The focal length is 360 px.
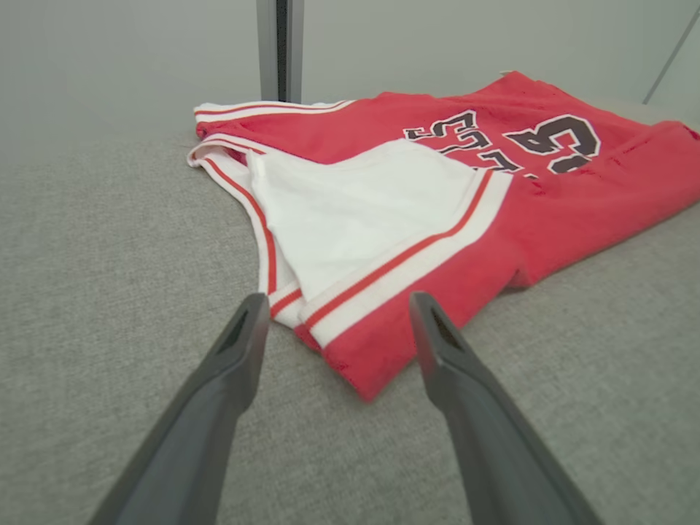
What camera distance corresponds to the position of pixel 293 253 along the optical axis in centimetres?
15.1

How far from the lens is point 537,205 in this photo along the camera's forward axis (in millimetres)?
186

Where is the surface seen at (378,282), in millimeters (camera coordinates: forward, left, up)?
(134, -11, -8)

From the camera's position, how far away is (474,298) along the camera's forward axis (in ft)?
0.47

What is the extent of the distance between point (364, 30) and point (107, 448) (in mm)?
661

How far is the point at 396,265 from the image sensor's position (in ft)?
0.46

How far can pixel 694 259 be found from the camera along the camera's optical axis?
0.20 meters

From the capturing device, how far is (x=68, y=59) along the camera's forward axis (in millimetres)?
451

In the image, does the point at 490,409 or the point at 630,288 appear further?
the point at 630,288

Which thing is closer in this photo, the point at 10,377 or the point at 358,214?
the point at 10,377

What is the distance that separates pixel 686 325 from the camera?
0.16 m

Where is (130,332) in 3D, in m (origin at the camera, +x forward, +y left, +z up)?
(0.124, 0.078, -0.025)

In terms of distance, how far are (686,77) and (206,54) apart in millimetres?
1124

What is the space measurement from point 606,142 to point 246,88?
19.99 inches

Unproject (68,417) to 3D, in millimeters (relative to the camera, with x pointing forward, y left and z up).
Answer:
(100, 84, -46)

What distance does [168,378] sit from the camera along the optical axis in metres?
0.11

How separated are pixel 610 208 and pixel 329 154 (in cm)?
16.8

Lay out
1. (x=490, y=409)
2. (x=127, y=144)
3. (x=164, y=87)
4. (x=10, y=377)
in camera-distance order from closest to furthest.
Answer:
(x=490, y=409)
(x=10, y=377)
(x=127, y=144)
(x=164, y=87)

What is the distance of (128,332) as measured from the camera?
12.4 centimetres

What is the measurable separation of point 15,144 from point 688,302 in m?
0.73

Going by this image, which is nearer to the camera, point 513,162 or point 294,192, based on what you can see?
point 294,192

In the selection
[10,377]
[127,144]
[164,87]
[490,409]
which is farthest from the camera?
[164,87]

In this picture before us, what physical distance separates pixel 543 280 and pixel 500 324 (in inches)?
1.61
